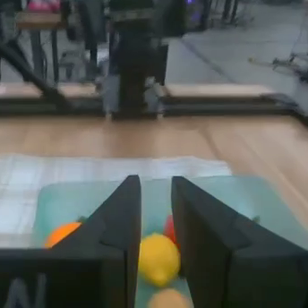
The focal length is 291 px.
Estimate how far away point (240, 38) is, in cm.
494.3
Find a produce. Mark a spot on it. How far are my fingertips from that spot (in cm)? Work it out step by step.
Where the fingertips would meet: pixel (150, 194), depth ~ 10.9 cm
Produce: pixel (158, 255), depth ~ 27.5 cm
Forward = object depth - fingertip depth = 27.5 - 10.9 = 16.6 cm
Right of the fingertips ~ 2.4 cm
Down from the fingertips ~ 8.7 cm
Straight-line distance = sqrt(forward**2 + right**2 + down**2) = sqrt(16.6**2 + 2.4**2 + 8.7**2) = 18.9 cm
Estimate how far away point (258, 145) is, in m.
0.536
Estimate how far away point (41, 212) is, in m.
0.299
